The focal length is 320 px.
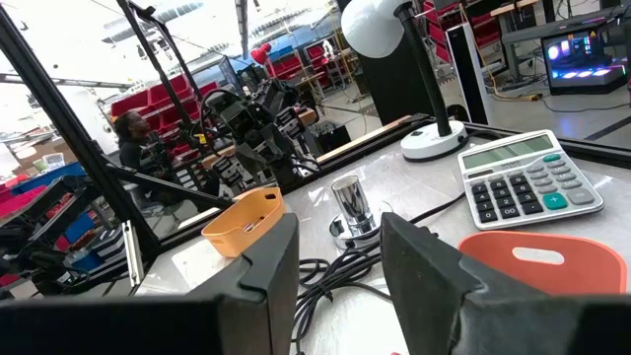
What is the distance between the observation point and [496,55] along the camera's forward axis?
3548 mm

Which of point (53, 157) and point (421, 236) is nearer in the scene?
point (421, 236)

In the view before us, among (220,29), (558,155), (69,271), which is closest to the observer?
(558,155)

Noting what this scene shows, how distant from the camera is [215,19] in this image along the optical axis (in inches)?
156.24

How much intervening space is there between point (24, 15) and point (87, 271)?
13.056 feet

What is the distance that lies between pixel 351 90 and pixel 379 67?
1.772 meters

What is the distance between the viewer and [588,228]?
0.996ft

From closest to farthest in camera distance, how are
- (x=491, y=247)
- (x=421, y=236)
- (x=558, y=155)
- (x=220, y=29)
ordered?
1. (x=421, y=236)
2. (x=491, y=247)
3. (x=558, y=155)
4. (x=220, y=29)

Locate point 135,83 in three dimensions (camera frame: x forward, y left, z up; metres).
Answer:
(3.802, 2.146, 1.121)

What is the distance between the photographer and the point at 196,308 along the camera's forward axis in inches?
1.39

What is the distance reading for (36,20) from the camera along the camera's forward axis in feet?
10.921

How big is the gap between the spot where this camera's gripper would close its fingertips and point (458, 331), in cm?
5.1

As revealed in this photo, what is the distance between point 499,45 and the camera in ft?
11.492

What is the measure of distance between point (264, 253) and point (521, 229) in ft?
1.139

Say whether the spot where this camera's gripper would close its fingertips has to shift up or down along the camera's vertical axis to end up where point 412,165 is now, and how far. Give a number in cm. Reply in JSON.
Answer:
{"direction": "up", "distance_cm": 4.2}

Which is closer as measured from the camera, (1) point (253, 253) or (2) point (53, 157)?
(1) point (253, 253)

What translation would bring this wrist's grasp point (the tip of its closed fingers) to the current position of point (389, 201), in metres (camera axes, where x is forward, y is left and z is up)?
(0.403, -0.107, -0.020)

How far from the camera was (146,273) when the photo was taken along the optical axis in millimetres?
668

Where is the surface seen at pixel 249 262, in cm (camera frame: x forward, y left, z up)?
(7.0, 1.4, -1.9)

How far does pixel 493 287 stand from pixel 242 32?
433.9 centimetres

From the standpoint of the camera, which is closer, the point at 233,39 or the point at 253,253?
the point at 253,253

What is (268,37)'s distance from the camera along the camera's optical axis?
13.781 feet

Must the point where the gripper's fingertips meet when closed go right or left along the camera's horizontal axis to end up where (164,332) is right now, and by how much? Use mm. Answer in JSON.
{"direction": "left", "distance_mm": 28}

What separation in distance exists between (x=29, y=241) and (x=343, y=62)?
422.9 cm

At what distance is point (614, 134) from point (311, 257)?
2.271 metres

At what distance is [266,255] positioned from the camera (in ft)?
0.240

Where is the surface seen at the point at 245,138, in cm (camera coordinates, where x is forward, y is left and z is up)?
(57.7, 12.7, 7.0)
